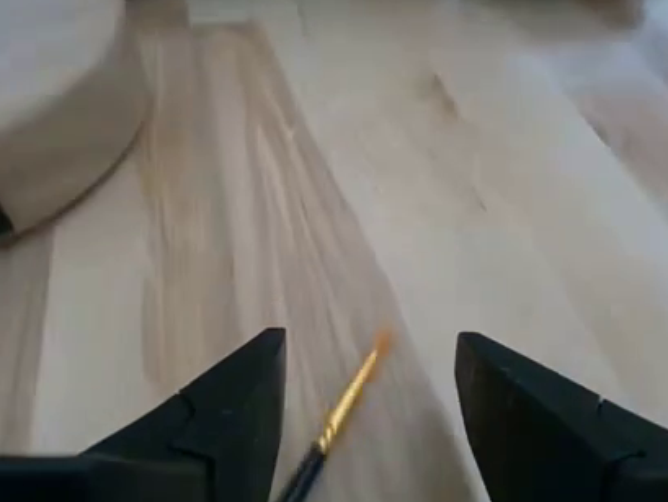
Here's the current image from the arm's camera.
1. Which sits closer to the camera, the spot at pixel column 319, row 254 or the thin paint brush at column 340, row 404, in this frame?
The thin paint brush at column 340, row 404 is nearer the lens.
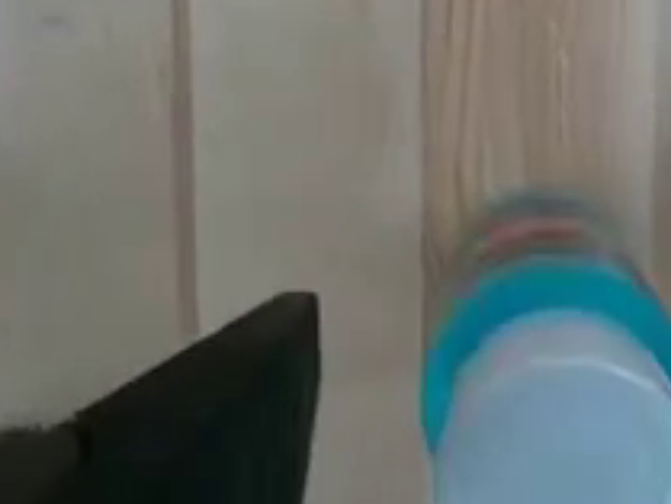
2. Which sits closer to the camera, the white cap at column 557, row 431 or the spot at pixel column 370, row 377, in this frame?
The white cap at column 557, row 431 is nearer the lens.
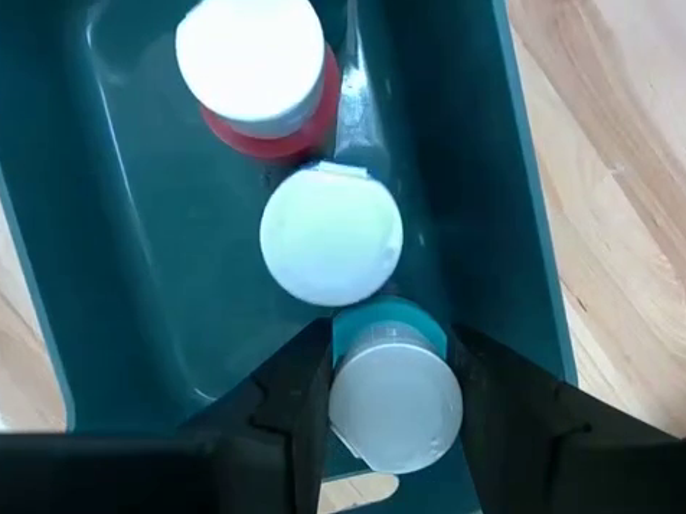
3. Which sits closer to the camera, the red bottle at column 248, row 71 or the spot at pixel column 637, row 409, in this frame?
The red bottle at column 248, row 71 is nearer the lens.
